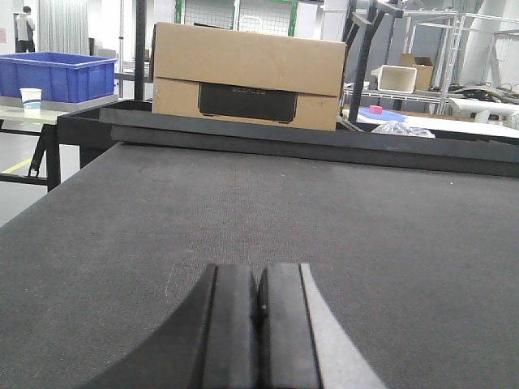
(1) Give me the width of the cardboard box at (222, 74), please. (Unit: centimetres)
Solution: Around 21 cm across.
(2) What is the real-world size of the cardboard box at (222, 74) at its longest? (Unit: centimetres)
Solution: 46 cm, roughly.
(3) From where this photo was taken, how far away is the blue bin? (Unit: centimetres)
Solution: That's 149 cm.
